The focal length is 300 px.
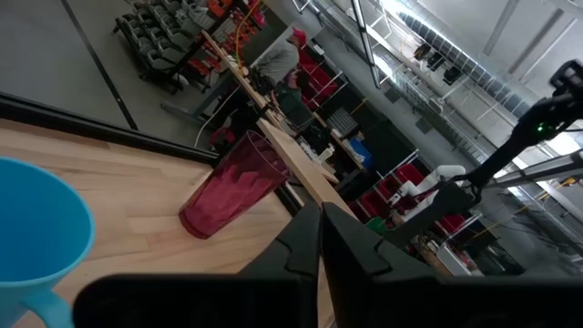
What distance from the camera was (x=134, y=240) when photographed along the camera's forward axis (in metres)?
0.335

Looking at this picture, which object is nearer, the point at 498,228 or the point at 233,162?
the point at 233,162

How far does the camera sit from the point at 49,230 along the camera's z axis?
0.647 feet

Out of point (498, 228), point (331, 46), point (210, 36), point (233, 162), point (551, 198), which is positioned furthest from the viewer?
point (331, 46)

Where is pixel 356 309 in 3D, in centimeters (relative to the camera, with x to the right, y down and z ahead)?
(1.4, 3.1, 6.3)

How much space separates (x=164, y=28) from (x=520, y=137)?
357.4cm

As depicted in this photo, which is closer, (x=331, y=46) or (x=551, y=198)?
(x=551, y=198)

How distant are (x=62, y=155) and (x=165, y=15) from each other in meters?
3.705

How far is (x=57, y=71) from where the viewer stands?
2.093 m

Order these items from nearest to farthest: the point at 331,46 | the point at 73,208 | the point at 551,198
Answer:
1. the point at 73,208
2. the point at 551,198
3. the point at 331,46

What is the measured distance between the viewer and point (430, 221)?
2.469ft

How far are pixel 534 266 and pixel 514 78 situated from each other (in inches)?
99.85

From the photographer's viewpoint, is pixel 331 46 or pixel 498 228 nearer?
pixel 498 228

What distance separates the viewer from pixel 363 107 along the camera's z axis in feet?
15.569

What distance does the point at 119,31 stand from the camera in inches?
143.14

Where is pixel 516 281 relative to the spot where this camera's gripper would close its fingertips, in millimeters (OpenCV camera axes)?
(16, -5, -75)

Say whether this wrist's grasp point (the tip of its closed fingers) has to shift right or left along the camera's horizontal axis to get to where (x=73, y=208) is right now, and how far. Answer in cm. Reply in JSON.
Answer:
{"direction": "left", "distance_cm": 15.8}

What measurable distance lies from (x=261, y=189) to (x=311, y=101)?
4.641 m

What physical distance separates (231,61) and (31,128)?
287.8 centimetres

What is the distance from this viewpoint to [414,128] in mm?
4532

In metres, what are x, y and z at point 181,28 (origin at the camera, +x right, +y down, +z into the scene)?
(-1.243, -1.537, 3.263)

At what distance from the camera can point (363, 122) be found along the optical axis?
15.381 feet

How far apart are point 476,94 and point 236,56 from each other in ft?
10.351

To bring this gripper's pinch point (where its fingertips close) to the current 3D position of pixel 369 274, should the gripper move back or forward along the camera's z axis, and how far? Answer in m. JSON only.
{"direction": "back", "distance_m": 0.052}

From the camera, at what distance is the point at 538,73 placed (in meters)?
3.127

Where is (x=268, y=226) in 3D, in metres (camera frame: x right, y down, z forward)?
(-0.056, 0.132, 0.656)

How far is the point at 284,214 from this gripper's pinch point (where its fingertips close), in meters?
0.696
